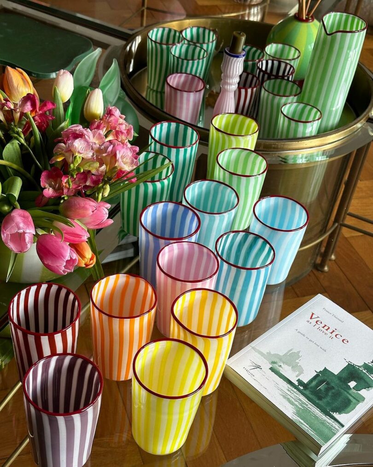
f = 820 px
(1) Please tell me the depth of the orange striped glass at (120,322) as seen from the camera. (Unit: mm)
Solution: Approximately 914 mm
(2) Compared with the green striped glass at (333,66), is point (325,365) closer to the camera? Write 1 for yes and 0 for no.
Solution: 1
(3) Nearer to camera: point (243,219), or the light blue striped glass at (244,271)?
Solution: The light blue striped glass at (244,271)
(4) At what distance from the camera does the cream striped glass at (165,393) appear in mm?
Solution: Approximately 943 mm
(5) Point (301,338): less than 3000 mm from camera? Write 1 for yes and 0 for no.
Solution: 1
(6) For this image, determine the depth of point (109,261). (Unit: mm)
Solution: Approximately 1130 mm
(7) How far off is the orange striped glass at (120,322) from the cream striped glass at (165,393) in mm?
Solution: Approximately 104 mm
(8) How far apart are the light blue striped glass at (244,271) and the green striped glass at (333,66) in real space, point to point in mm?
Solution: Approximately 446 mm
